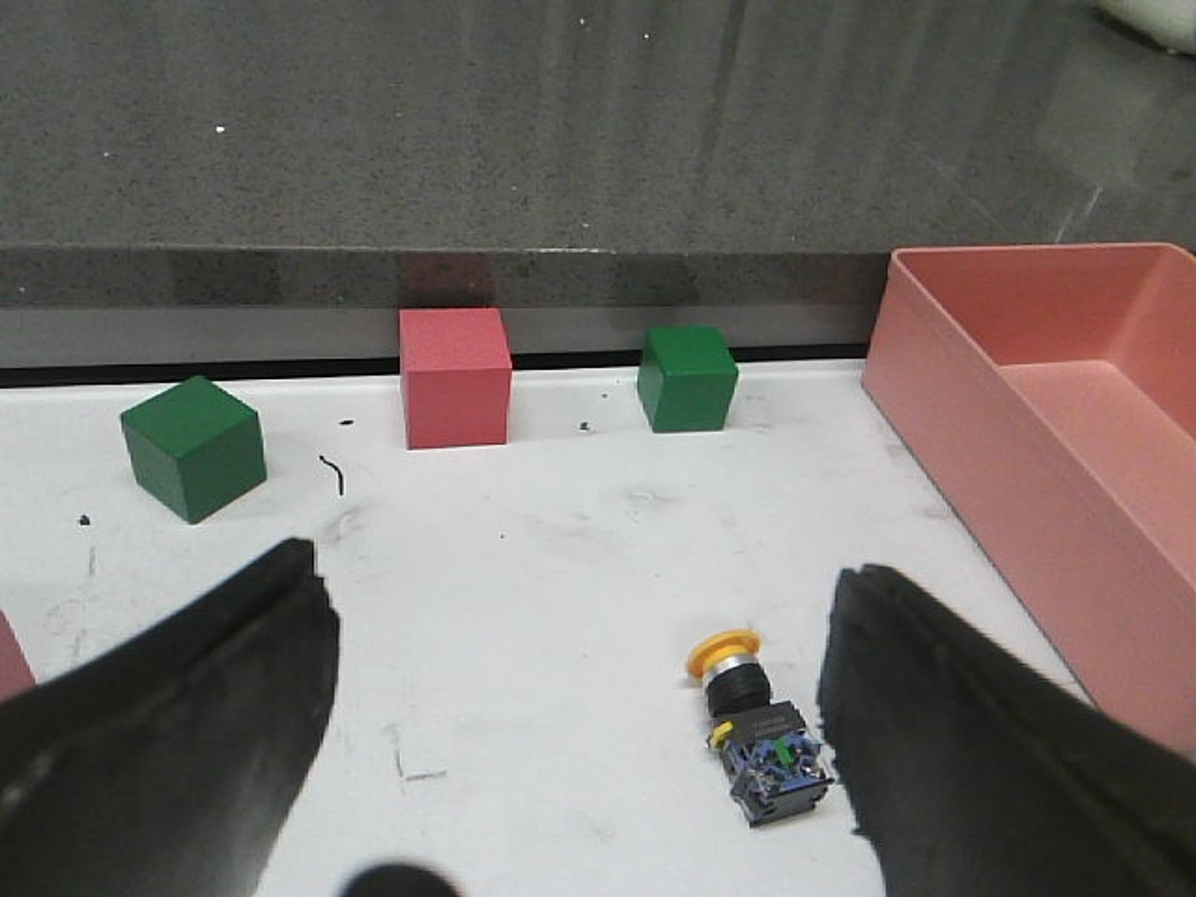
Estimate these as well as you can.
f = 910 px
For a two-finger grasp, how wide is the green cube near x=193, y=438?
2.9 inches
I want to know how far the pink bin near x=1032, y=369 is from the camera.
27.2 inches
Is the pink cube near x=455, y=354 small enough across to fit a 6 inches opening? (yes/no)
yes
